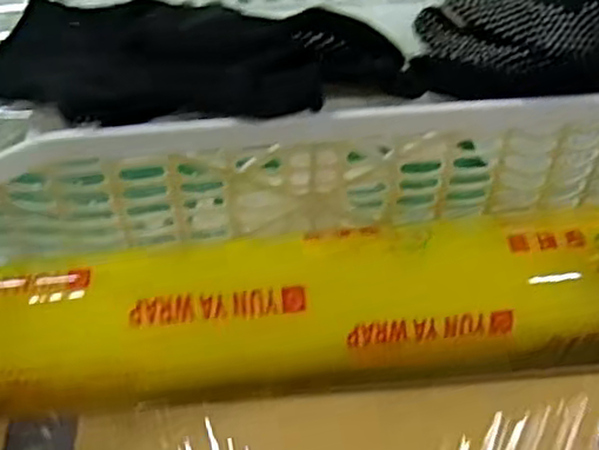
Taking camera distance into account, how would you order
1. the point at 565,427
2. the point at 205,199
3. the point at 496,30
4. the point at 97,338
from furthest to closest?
the point at 205,199, the point at 97,338, the point at 565,427, the point at 496,30

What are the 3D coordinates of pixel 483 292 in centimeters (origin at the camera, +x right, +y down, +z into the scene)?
(11.4, 4.1, 45.6)

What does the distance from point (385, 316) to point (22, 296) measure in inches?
8.55

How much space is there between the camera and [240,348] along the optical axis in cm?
45.8

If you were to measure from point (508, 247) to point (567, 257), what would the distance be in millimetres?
37

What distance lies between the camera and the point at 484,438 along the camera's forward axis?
0.394 m

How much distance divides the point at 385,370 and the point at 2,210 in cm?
27.9

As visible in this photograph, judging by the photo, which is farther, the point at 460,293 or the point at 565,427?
the point at 460,293

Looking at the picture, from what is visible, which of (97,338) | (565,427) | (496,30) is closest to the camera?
(496,30)

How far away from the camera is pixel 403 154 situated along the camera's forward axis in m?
0.493

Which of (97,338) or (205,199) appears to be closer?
(97,338)

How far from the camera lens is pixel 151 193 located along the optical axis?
0.496 meters

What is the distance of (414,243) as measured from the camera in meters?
0.465

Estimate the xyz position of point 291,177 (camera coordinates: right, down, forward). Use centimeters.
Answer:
(-0.5, -3.3, 50.2)

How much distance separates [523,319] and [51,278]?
288mm

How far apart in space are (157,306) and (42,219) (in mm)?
127

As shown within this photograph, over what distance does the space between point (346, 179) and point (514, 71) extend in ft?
0.626

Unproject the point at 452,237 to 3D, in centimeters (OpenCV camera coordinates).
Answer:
(9.7, 0.7, 46.4)

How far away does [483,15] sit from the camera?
34.8 cm

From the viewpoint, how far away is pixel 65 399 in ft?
1.462

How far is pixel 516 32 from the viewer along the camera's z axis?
1.099ft

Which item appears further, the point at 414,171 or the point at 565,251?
the point at 414,171

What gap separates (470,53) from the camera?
341 mm
